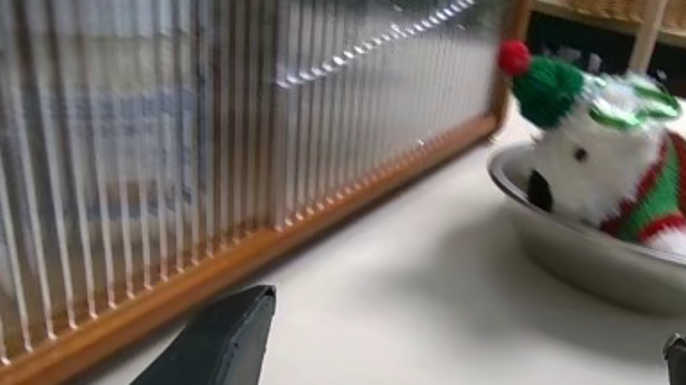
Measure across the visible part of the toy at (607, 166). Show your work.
Physical size ≈ 7.4 cm
Opposite edges: (586, 222), (644, 76)
Size in pixels = √((644 − 586)² + (222 − 76)²) = 157 px
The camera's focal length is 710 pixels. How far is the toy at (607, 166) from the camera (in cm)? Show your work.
Depth = focal length × physical size ÷ size in pixels = 710 × 7.4 ÷ 157 = 33.5 cm
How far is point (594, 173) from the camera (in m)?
0.326
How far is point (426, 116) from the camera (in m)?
0.407
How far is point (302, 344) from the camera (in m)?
0.285
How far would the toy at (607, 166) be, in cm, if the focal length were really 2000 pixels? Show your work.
Depth = focal length × physical size ÷ size in pixels = 2000 × 7.4 ÷ 157 = 94.3 cm
